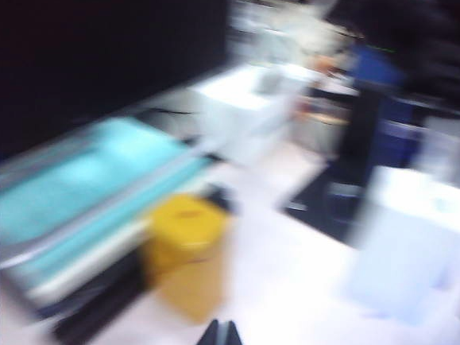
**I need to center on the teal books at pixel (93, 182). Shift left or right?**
Left

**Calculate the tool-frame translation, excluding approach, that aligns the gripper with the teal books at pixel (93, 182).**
Left: 20.5 cm, then down: 14.6 cm

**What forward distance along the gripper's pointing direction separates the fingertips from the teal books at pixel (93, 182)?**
~33.9 cm

